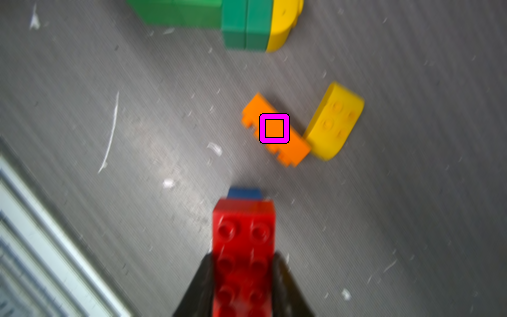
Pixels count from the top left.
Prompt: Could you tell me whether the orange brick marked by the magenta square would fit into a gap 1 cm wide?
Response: no

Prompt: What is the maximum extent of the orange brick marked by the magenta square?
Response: 6.2 cm

